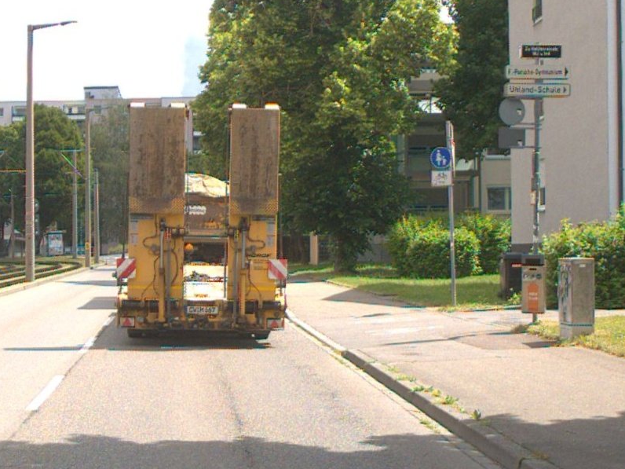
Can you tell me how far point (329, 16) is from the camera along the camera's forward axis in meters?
50.3

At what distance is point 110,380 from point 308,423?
12.5 feet

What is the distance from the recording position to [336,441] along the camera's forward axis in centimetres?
1000

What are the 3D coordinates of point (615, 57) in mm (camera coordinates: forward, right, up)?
(30635, 7085, 3963)

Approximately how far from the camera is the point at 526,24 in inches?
1494

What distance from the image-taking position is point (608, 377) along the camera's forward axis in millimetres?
13266

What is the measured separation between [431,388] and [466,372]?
1588mm

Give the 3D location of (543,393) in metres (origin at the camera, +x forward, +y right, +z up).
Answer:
(12.26, 2.18, -1.44)

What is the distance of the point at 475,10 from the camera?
53.1m

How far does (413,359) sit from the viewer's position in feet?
51.8

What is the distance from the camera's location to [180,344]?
63.6ft

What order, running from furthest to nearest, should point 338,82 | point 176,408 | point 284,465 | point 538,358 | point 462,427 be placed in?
point 338,82
point 538,358
point 176,408
point 462,427
point 284,465

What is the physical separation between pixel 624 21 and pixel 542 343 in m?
15.3

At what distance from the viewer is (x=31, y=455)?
897 cm

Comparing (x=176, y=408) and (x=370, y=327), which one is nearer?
(x=176, y=408)

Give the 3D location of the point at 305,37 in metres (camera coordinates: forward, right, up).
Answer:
(50.55, -0.29, 7.46)

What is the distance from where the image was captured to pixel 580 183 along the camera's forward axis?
33.0 metres

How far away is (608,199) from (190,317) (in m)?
15.1

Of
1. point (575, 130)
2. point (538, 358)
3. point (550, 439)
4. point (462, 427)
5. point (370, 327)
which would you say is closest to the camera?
point (550, 439)

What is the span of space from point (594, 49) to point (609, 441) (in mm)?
23669

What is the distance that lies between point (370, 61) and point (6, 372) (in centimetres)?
3511

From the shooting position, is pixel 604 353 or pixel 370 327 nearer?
pixel 604 353

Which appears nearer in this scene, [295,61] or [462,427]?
[462,427]
